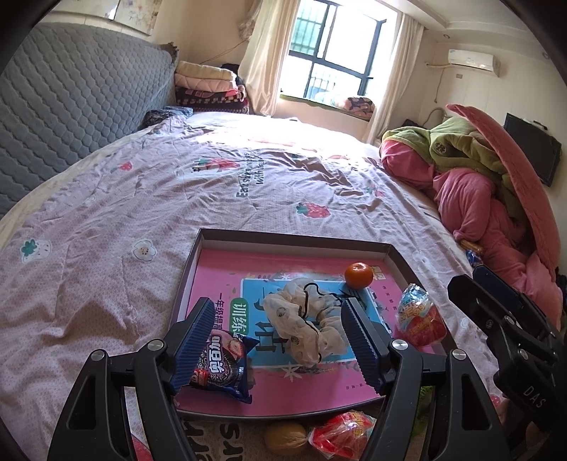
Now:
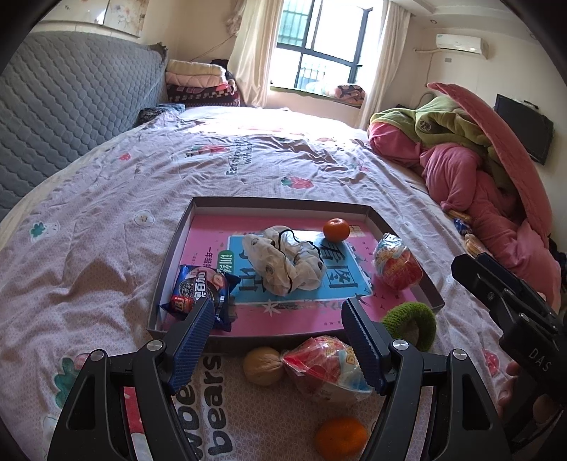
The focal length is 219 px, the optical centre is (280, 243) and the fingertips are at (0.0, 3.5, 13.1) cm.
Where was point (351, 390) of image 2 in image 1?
out of view
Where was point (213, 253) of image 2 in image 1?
[224, 301]
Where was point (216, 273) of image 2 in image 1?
[233, 339]
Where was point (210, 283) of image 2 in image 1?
[226, 351]
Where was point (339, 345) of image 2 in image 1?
[367, 423]
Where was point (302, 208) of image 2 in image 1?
[321, 246]
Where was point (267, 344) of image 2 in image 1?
[291, 419]
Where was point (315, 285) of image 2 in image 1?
[341, 353]
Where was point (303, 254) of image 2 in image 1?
[327, 310]
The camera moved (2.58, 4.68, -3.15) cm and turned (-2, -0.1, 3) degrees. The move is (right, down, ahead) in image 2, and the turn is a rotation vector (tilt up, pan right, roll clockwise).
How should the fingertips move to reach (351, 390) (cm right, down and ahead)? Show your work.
Match in image 1: out of view, so can't triangulate
Depth ~ 11.9 cm
Right of the camera ~ 4.8 cm
Down from the camera ~ 10.0 cm
From the fingertips = (right, down, depth) - fingertips = (4.8, 10.0, 11.9) - (0.0, 3.5, 13.1) = (4.8, 6.5, -1.2) cm
Is that point where the fingertips would close? no
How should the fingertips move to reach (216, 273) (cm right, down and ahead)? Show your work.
Match in image 1: (233, 339)
Lens distortion: too large to triangulate
Depth ~ 20.1 cm
Right of the camera ~ -6.0 cm
Down from the camera ~ 2.9 cm
From the fingertips = (right, down, depth) - fingertips = (-6.0, 2.9, 20.1) - (0.0, 3.5, 13.1) = (-6.0, -0.6, 7.0) cm
Is that point where the fingertips would close? no
